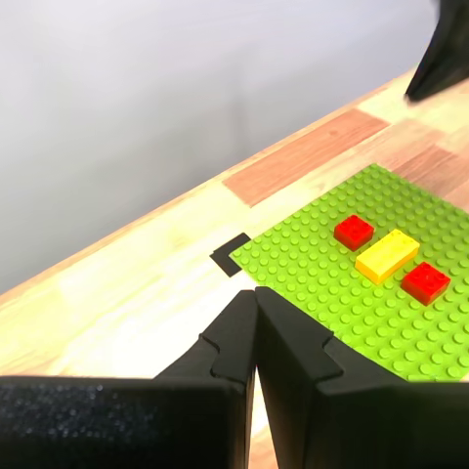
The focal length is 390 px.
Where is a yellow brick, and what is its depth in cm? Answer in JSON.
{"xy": [388, 257], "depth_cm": 41.4}
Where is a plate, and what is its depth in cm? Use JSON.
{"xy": [455, 322], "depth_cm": 37.2}
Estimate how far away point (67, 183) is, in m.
1.017
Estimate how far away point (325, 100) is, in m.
1.404
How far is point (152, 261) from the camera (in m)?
0.491
